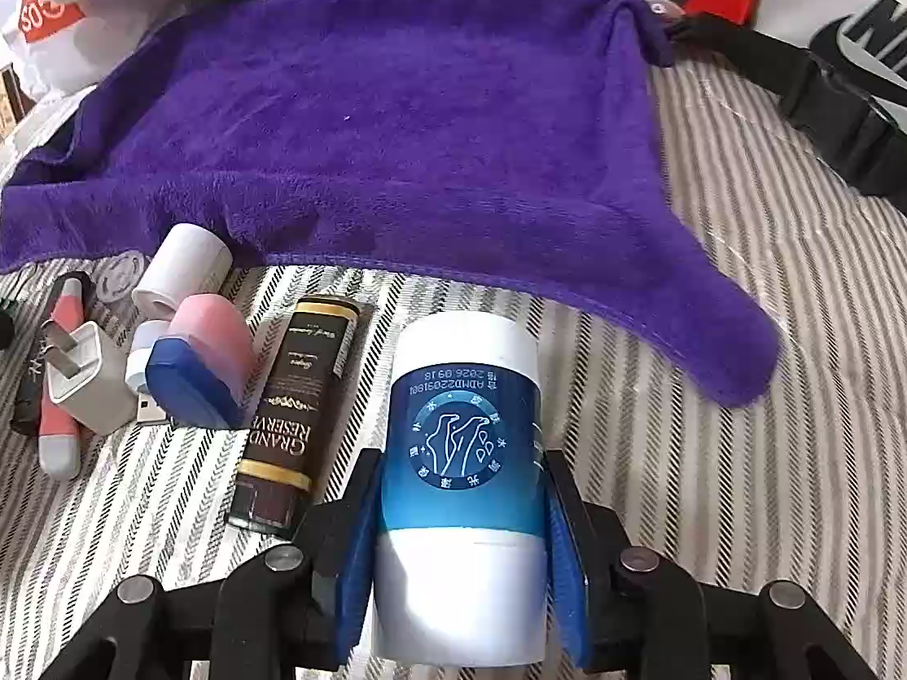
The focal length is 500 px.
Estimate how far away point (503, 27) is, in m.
0.258
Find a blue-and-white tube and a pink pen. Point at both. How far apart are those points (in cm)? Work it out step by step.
Blue-and-white tube: at (462, 508), depth ≈ 8.8 cm
Pink pen: at (59, 431), depth ≈ 13.4 cm
Offset across the image ≈ 14.4 cm
Depth offset = 13.4 − 8.8 = 4.6 cm
Distance = √(offset across the image² + depth offset²) = √(14.4² + 4.6²) = 15.1 cm
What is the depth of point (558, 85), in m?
0.230
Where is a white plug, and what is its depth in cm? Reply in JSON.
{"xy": [86, 368], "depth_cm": 13.1}
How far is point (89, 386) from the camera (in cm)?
12.9
